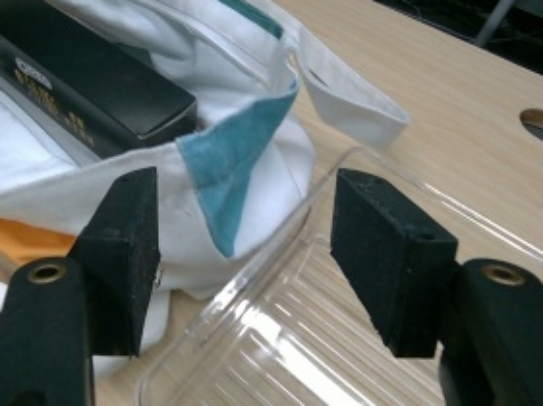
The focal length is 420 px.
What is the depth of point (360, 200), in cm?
8.6
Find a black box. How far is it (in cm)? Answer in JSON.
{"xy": [114, 103], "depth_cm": 24.7}
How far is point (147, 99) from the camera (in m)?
0.251
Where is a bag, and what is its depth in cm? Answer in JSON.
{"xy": [223, 41], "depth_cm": 26.6}
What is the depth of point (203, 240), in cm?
17.8
